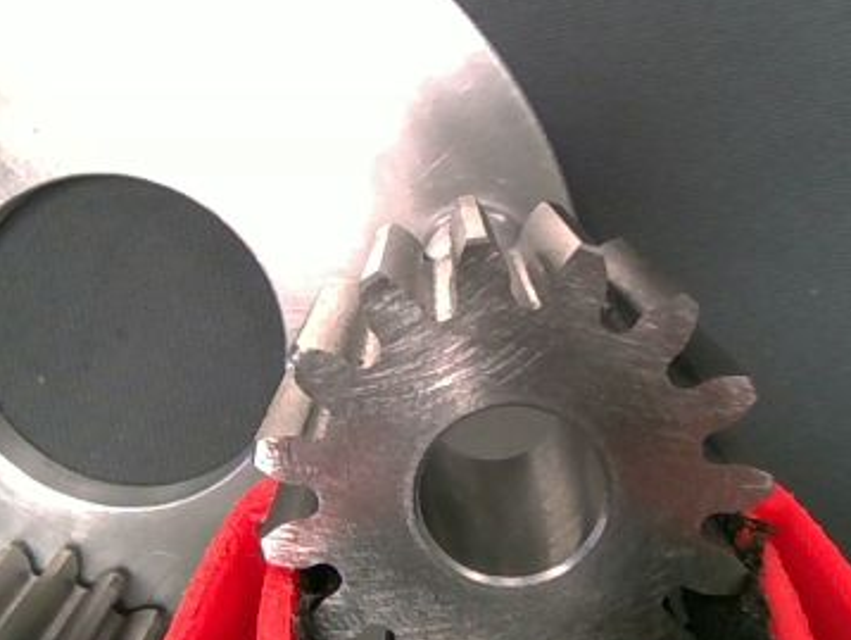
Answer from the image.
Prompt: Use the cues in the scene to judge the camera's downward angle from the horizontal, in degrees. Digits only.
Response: 74

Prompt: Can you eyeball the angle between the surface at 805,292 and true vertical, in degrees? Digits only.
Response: 90

